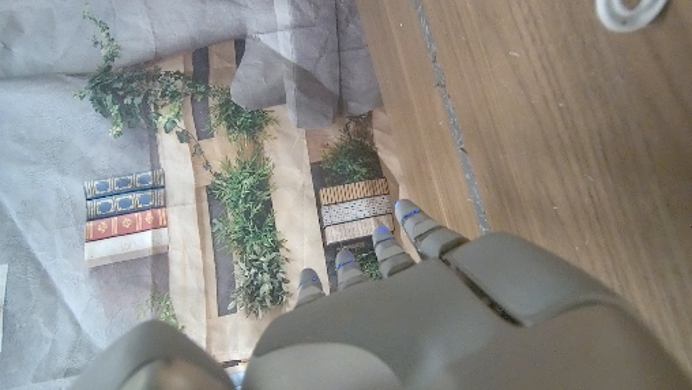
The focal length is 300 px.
**Find the depth of point (286, 273).**
20.0 inches

**What's the camera's distance to point (97, 48)?**
24.3 inches

**Depth to point (323, 274), please.**
19.9 inches

**Point (282, 244) is it farther from camera than point (437, 97)? Write 1 for yes and 0 for no.**
1

**Depth to point (57, 179), please.**
21.4 inches

**Distance of point (288, 228) from the lens?**
20.3 inches

**Taking depth into account, what's the distance between point (288, 228) and point (282, 244)?**
1.1 inches

